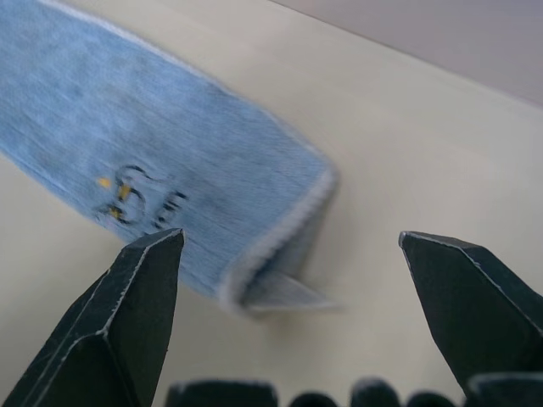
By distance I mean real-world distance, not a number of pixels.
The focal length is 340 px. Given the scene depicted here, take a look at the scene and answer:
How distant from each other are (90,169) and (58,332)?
0.155 metres

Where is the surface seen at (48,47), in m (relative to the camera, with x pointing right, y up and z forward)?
(-0.162, 0.116, 0.246)

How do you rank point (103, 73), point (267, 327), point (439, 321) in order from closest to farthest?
1. point (439, 321)
2. point (267, 327)
3. point (103, 73)

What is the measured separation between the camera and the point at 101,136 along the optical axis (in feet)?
0.663

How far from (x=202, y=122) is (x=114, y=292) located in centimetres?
15.7

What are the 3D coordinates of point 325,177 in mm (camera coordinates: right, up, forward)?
(32, 14, 184)

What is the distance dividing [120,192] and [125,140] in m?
0.036

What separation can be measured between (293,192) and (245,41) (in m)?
0.135

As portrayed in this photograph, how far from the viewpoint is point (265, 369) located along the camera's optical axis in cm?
13.6

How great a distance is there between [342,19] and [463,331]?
0.833ft

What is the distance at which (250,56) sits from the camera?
237mm

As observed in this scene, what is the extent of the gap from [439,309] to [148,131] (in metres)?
0.180

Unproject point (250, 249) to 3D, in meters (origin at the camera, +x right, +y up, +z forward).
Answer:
(-0.008, -0.023, 0.165)

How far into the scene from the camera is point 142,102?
0.705ft

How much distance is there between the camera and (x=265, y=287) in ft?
0.508

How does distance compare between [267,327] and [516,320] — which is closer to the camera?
[516,320]

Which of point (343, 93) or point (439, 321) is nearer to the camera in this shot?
point (439, 321)

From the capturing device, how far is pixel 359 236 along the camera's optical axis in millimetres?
166

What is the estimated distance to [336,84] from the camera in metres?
0.221

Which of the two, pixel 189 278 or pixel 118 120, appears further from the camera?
pixel 118 120

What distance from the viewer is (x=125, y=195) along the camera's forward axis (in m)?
0.181

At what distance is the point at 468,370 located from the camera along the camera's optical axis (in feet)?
0.238

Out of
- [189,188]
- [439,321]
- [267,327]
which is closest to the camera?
[439,321]
